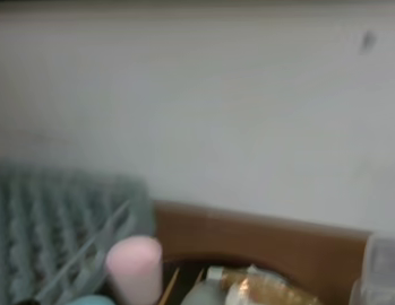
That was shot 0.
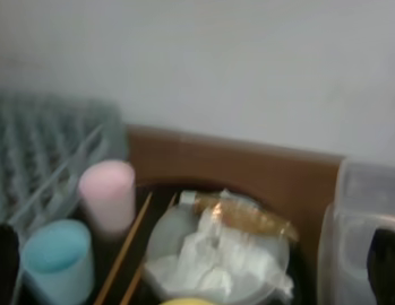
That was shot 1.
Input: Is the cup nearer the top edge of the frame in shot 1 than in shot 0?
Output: yes
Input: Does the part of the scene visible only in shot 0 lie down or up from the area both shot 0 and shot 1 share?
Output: up
